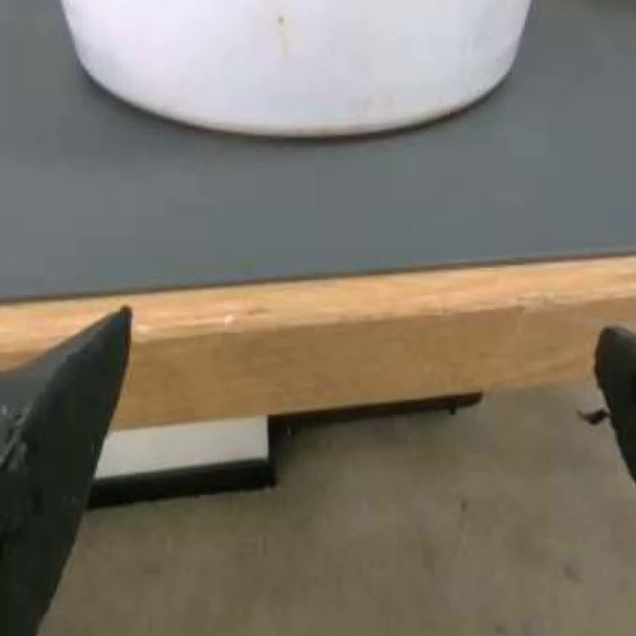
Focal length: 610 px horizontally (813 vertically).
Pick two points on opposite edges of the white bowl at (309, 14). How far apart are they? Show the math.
True size: about 16.4 cm
Edges: (66, 14), (525, 14)
Size in pixels = 525 - 66 = 459 px
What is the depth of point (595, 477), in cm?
113.7
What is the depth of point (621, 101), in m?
0.23
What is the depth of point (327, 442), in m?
1.19
